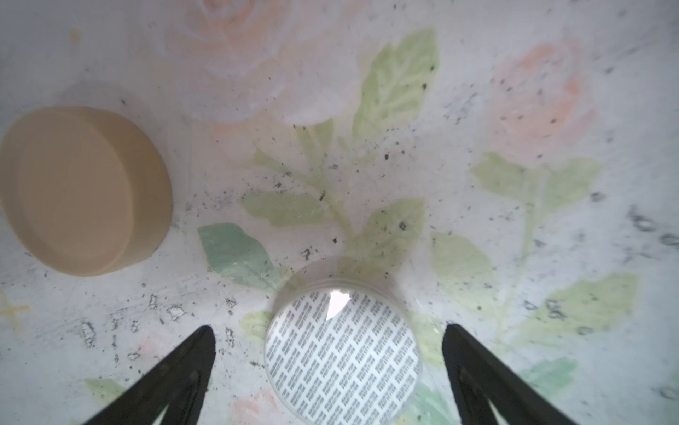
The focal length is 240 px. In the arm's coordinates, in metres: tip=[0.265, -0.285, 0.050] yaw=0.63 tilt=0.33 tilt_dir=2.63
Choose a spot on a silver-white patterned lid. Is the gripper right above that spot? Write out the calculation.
Silver-white patterned lid: pixel (341, 353)
Spot straight below the gripper: (339, 302)
Gap right in the picture ≈ 0.001 m
Gap up in the picture ≈ -0.028 m
Picture right, in the arm's axes = (cos(yaw), sin(yaw)) = (cos(0.63), sin(0.63)) = (0.808, 0.589)
Picture up, in the arm's axes = (-sin(yaw), cos(yaw)) = (-0.589, 0.808)
Move = gap right × picture right + gap up × picture up = 0.001 × (0.808, 0.589) + (-0.028) × (-0.589, 0.808) = (0.017, -0.022) m
New position = tip + move = (0.265, -0.285) + (0.017, -0.022) = (0.282, -0.307) m
Length of the move = √(0.017² + (-0.022)²) = 0.028 m
Lined up (within 0.02 m)? 0.028 ≥ 0.02, so no
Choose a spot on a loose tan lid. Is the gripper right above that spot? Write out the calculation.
Loose tan lid: pixel (84, 191)
Spot straight below the gripper: (339, 302)
Gap right in the picture ≈ -0.129 m
Gap up in the picture ≈ 0.053 m
Picture right, in the arm's axes = (cos(yaw), sin(yaw)) = (cos(0.63), sin(0.63)) = (0.808, 0.589)
Picture up, in the arm's axes = (-sin(yaw), cos(yaw)) = (-0.589, 0.808)
Move = gap right × picture right + gap up × picture up = -0.129 × (0.808, 0.589) + 0.053 × (-0.589, 0.808) = (-0.135, -0.033) m
New position = tip + move = (0.265, -0.285) + (-0.135, -0.033) = (0.130, -0.318) m
Length of the move = √((-0.135)² + (-0.033)²) = 0.139 m
Lined up (within 0.02 m)? 0.139 ≥ 0.02, so no
